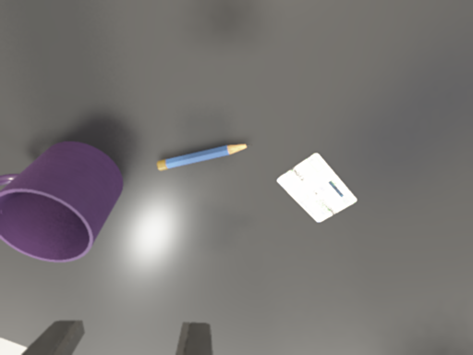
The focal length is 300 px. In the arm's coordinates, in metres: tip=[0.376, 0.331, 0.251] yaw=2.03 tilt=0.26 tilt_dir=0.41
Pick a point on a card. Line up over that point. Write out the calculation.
Card: at (317, 188)
Spot straight below the gripper: (208, 87)
Gap right in the image ≈ 0.120 m
Gap up in the image ≈ -0.114 m
Image right, in the arm's axes = (cos(yaw), sin(yaw)) = (cos(2.03), sin(2.03)) = (-0.443, 0.896)
Image up, in the arm's axes = (-sin(yaw), cos(yaw)) = (-0.896, -0.443)
Move = gap right * image right + gap up * image up = 0.120 * (-0.443, 0.896) + (-0.114) * (-0.896, -0.443) = (0.049, 0.158) m
New position = tip + move = (0.376, 0.331) + (0.049, 0.158) = (0.425, 0.489) m
Length of the move = sqrt(0.049^2 + 0.158^2) = 0.165 m
Lined up to begin with (within 0.02 m)? 0.165 >= 0.02, so no
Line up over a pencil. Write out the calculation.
Pencil: at (200, 156)
Spot straight below the gripper: (208, 87)
Gap right in the image ≈ -0.011 m
Gap up in the image ≈ -0.069 m
Image right, in the arm's axes = (cos(yaw), sin(yaw)) = (cos(2.03), sin(2.03)) = (-0.443, 0.896)
Image up, in the arm's axes = (-sin(yaw), cos(yaw)) = (-0.896, -0.443)
Move = gap right * image right + gap up * image up = -0.011 * (-0.443, 0.896) + (-0.069) * (-0.896, -0.443) = (0.067, 0.021) m
New position = tip + move = (0.376, 0.331) + (0.067, 0.021) = (0.443, 0.352) m
Length of the move = sqrt(0.067^2 + 0.021^2) = 0.070 m
Lined up to begin with (within 0.02 m)? 0.070 >= 0.02, so no
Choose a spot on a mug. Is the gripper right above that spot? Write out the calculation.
Mug: at (49, 219)
Spot straight below the gripper: (208, 87)
Gap right in the image ≈ -0.177 m
Gap up in the image ≈ -0.135 m
Image right, in the arm's axes = (cos(yaw), sin(yaw)) = (cos(2.03), sin(2.03)) = (-0.443, 0.896)
Image up, in the arm's axes = (-sin(yaw), cos(yaw)) = (-0.896, -0.443)
Move = gap right * image right + gap up * image up = -0.177 * (-0.443, 0.896) + (-0.135) * (-0.896, -0.443) = (0.199, -0.099) m
New position = tip + move = (0.376, 0.331) + (0.199, -0.099) = (0.575, 0.232) m
Length of the move = sqrt(0.199^2 + (-0.099)^2) = 0.222 m
Lined up (within 0.02 m)? 0.222 >= 0.02, so no
